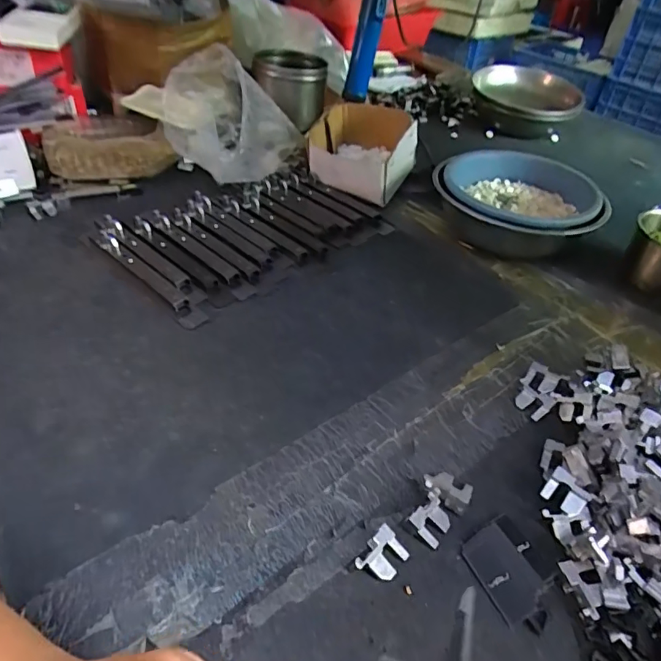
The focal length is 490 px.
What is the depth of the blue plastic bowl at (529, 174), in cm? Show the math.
Opposite edges: (442, 177), (610, 206)
Actual size: about 23.2 cm
Size in pixels = sqrt((610 - 442)^2 + (206 - 177)^2) = 170 px
Distance from the camera = focal length * actual size / size in pixels = 490 * 23.2 / 170 = 66.9 cm
